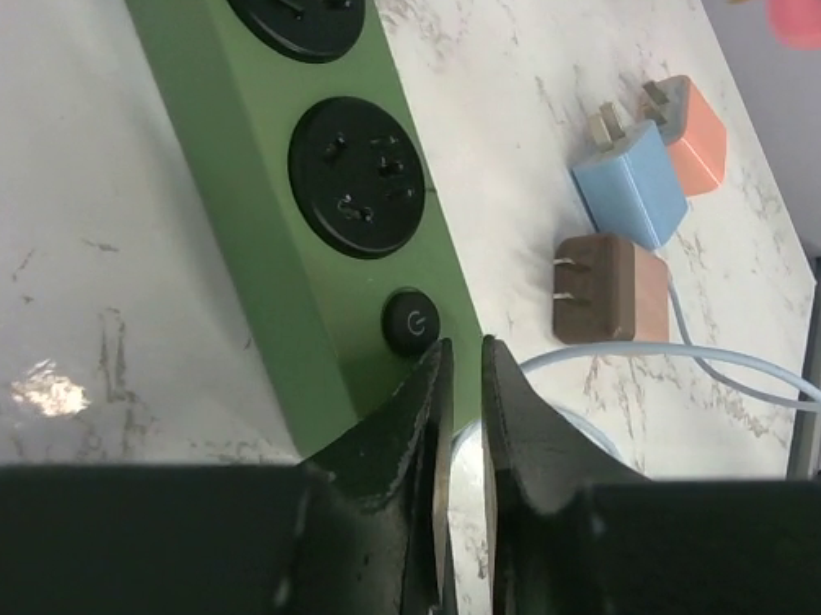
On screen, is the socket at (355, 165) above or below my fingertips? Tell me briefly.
In the photo, the socket at (355, 165) is above the fingertips.
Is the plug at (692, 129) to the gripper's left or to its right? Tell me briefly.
The answer is right.
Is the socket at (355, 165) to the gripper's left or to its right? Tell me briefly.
The answer is left.
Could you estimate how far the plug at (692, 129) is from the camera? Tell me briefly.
I'd say 0.293 m.
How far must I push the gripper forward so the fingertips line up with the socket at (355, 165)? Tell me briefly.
Close to 0.027 m.
